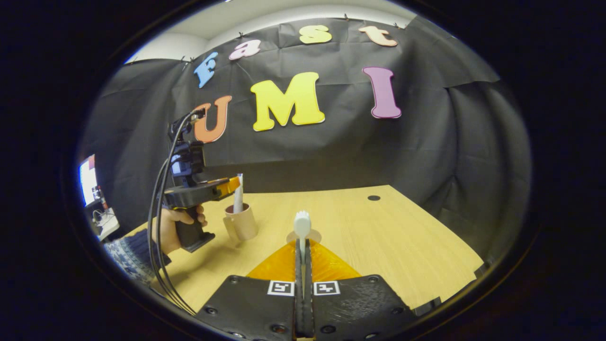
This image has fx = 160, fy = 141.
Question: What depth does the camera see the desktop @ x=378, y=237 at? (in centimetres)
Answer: approx. 34.0 cm

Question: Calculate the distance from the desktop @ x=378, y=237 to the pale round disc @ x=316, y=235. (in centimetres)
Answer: approx. 17.3 cm

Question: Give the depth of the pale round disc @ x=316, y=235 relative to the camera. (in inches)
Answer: approx. 15.3 in

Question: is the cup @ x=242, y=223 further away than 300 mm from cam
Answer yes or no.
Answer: yes

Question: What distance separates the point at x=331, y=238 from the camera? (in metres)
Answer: approx. 0.367 m

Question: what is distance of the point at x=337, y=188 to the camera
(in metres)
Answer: approx. 0.753 m

